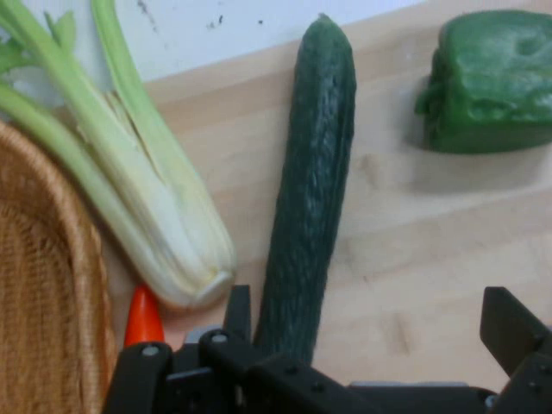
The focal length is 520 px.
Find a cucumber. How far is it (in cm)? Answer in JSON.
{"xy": [309, 202], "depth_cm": 28.8}
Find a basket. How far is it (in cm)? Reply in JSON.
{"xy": [56, 331], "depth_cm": 33.0}
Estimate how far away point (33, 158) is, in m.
0.280
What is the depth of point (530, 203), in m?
0.305
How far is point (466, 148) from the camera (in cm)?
30.3
